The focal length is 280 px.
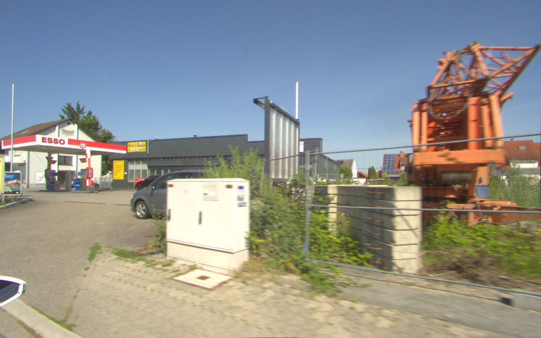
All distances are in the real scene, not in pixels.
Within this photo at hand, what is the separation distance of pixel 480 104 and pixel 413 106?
3.28 ft

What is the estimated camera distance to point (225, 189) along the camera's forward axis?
14.2 feet

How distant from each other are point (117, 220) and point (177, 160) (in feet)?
75.3

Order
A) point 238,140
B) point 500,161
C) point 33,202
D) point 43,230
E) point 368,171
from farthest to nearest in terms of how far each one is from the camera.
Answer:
point 368,171
point 238,140
point 33,202
point 43,230
point 500,161

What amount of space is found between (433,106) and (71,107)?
225ft

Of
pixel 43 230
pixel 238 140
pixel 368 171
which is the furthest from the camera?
pixel 368 171

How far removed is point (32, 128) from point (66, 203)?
4166cm

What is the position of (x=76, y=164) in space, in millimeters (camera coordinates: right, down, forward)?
(-30420, -1429, 43308)

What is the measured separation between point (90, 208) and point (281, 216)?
10.2 meters

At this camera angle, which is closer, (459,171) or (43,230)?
(459,171)

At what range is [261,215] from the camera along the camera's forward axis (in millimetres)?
4833

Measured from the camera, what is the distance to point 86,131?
44.8m

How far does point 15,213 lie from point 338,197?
12.2 m

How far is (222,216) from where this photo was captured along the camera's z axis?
14.2ft

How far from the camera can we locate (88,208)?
40.5 feet

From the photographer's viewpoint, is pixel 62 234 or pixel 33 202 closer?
pixel 62 234

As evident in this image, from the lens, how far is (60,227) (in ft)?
26.4

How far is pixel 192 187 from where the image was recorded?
4.74m

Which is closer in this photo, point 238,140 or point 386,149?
point 386,149

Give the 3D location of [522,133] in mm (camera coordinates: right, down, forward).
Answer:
(2925, -459, 3215)

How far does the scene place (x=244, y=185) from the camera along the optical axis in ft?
14.5

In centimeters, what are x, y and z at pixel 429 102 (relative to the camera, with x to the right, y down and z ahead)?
(297, -130, 518)

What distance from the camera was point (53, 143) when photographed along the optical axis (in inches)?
941
